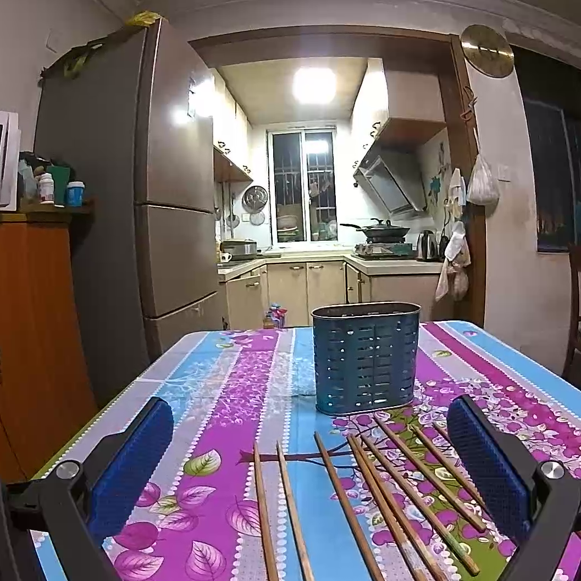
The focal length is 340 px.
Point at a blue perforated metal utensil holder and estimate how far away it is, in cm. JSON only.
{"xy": [363, 345], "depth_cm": 43.2}
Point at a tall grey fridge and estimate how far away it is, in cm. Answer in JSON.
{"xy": [124, 121], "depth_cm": 86.4}
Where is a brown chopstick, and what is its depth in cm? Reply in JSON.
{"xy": [369, 558], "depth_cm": 20.5}
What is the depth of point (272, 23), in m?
1.363
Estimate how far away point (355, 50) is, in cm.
154.7
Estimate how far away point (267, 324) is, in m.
2.925
